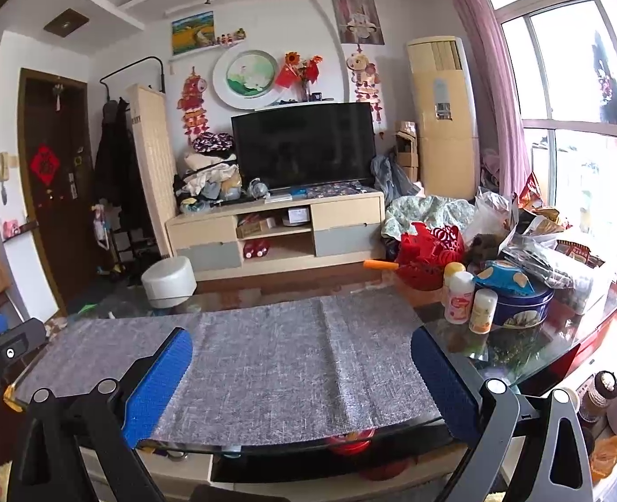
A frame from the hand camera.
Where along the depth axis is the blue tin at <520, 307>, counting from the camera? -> 16.4 inches
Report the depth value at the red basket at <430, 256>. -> 24.5 inches
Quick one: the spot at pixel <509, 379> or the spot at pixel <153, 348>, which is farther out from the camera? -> The spot at pixel <153, 348>
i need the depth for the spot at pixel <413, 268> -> 23.9 inches
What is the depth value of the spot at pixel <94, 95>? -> 65.7 inches
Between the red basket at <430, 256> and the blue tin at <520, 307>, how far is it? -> 10.3 inches
